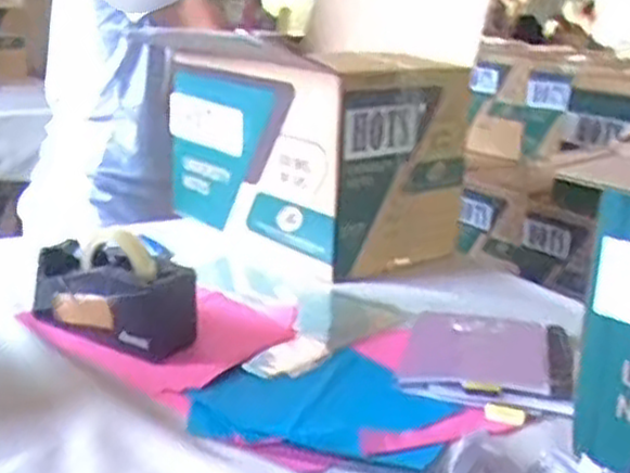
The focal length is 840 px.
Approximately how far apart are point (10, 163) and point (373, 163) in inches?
56.91

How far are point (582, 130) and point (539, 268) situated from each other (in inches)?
13.59

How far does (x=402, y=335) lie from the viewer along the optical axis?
1027 mm

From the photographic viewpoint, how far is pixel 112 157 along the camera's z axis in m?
1.376

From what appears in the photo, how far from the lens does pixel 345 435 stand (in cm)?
74.7

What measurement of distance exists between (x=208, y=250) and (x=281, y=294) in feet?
0.595

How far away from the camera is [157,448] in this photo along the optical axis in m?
0.723

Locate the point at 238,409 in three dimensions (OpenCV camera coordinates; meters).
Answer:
(-0.074, 0.165, 0.804)

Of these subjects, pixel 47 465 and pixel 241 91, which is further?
pixel 241 91

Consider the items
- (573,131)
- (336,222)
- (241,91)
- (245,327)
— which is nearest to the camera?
(245,327)

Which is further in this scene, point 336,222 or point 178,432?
point 336,222

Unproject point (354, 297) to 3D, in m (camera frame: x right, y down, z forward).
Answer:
(0.052, 0.081, 1.122)

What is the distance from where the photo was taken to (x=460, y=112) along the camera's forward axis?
118.0 centimetres

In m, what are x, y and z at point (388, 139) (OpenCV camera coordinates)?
(0.099, -0.131, 1.136)

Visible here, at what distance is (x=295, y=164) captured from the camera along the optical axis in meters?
1.154

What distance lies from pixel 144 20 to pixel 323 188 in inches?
18.50

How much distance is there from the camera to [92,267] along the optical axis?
930 millimetres

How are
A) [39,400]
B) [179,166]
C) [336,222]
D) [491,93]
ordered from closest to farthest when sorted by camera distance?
[39,400] → [336,222] → [179,166] → [491,93]

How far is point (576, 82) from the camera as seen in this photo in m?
1.912

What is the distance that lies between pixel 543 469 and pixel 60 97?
1051 millimetres

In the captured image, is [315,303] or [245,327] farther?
[315,303]

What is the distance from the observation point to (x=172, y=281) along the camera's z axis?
910 mm

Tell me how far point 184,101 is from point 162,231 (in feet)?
0.742
